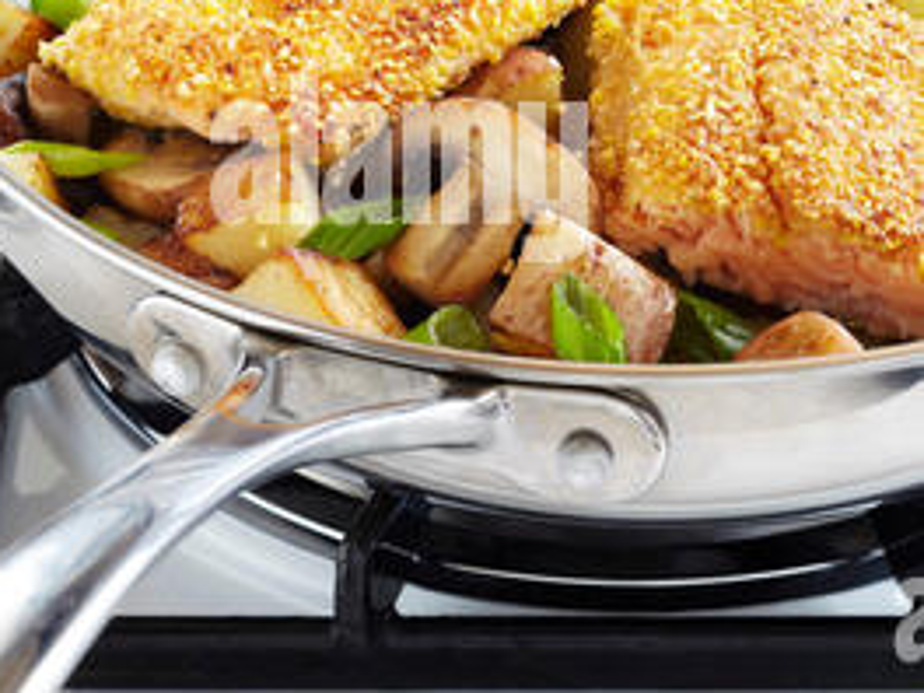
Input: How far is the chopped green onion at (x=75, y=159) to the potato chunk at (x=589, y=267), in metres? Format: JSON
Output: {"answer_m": 0.112}
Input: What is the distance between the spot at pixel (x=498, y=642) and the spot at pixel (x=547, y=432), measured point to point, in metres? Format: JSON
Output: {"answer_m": 0.056}
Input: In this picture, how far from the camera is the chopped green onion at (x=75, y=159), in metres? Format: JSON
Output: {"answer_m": 0.550}
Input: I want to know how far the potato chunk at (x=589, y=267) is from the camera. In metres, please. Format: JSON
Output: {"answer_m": 0.504}
